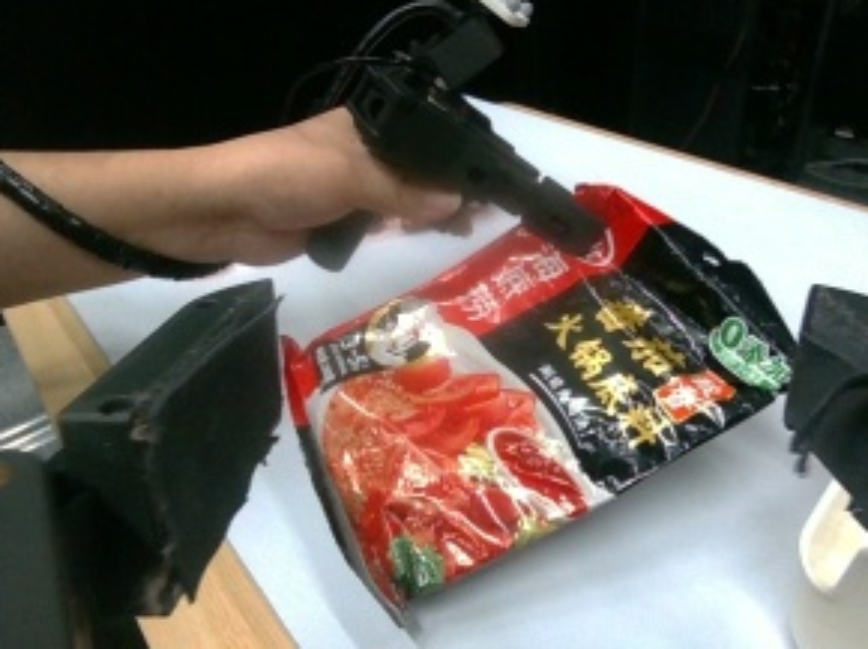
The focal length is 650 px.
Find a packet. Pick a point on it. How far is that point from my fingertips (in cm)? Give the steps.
Where the fingertips would meet: pixel (519, 327), depth ≈ 11.2 cm
Packet: pixel (504, 396), depth ≈ 29.1 cm
Forward = object depth − fingertip depth = 29.1 − 11.2 = 17.9 cm
Right of the fingertips ≈ 0.7 cm
Down from the fingertips ≈ 4.1 cm
Straight-line distance = √(forward² + right² + down²) = √(17.9² + 0.7² + 4.1²) = 18.4 cm
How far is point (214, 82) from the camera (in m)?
1.239
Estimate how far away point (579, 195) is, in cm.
33.0
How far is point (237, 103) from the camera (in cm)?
128.8
